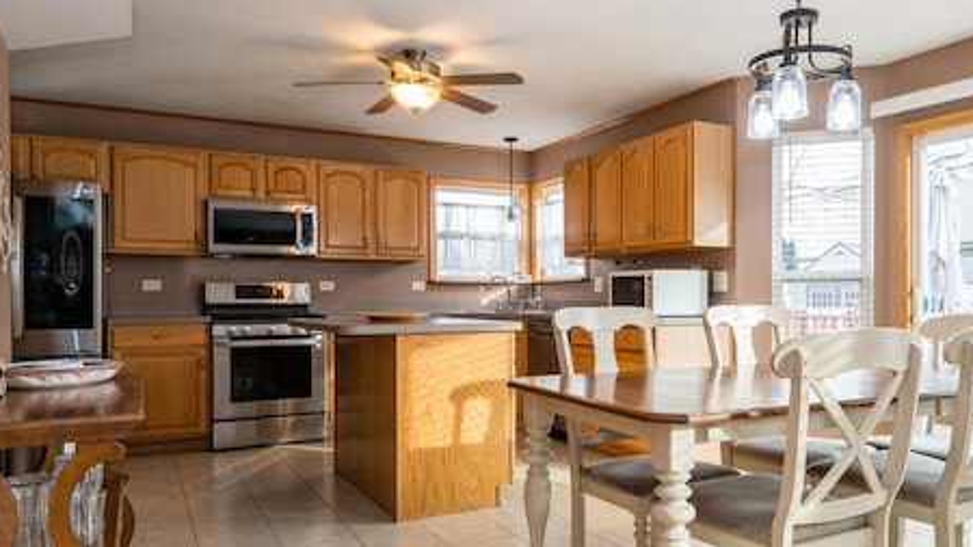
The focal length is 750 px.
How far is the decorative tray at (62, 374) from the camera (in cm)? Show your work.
Edge pixels: (4, 378), (121, 369)
Real size ≈ 37.0 cm
Size in the image = √((121 − 4)² + (378 − 369)²) = 117 px
Distance from the camera = focal length × real size / size in the image = 750 × 37.0 / 117 = 237.2 cm
